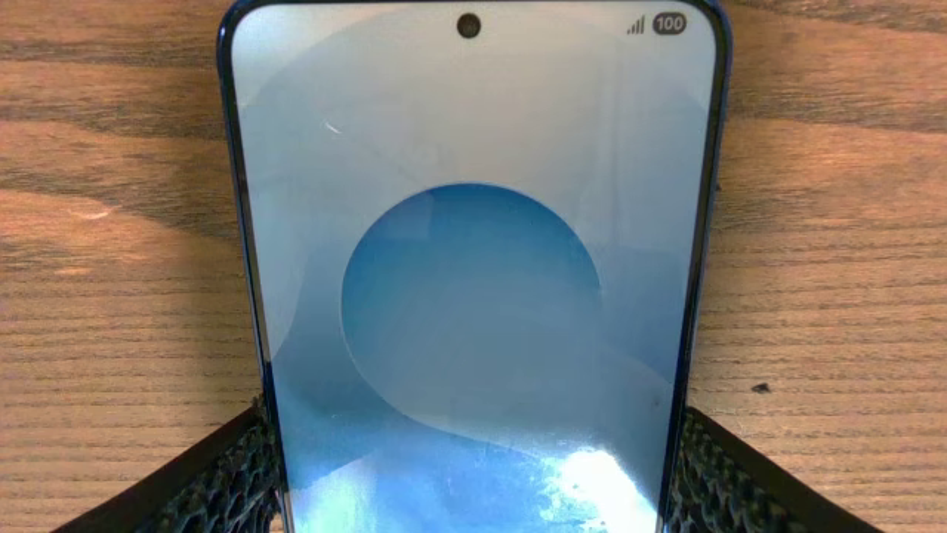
Operator: quick one: wrist camera frame, up or down for the fingers to point at the phone at (x=475, y=139)
A) up
B) down
Robot: A
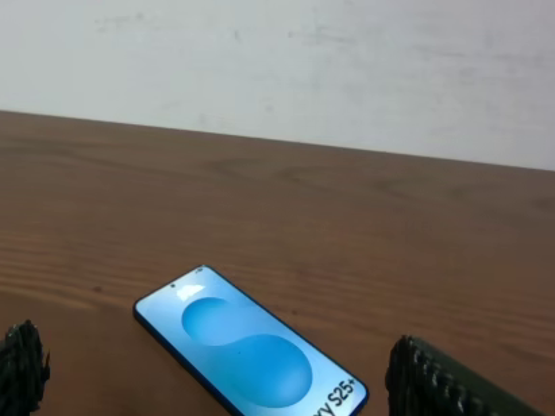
Operator: quick one: wrist camera frame, up or down for the fingers to point at the phone at (x=289, y=393)
A) down
B) up
Robot: A
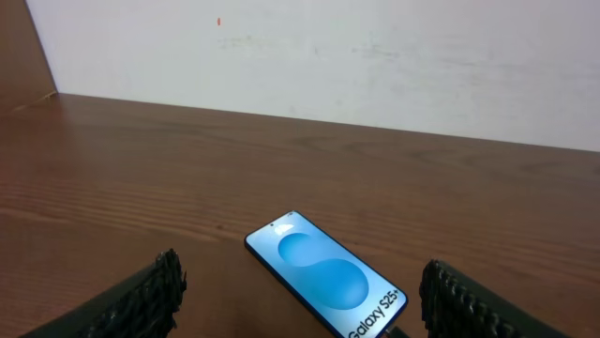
Operator: quick one: wrist camera frame, up or down for the fingers to point at the phone at (x=352, y=299)
A) down
B) up
Robot: A
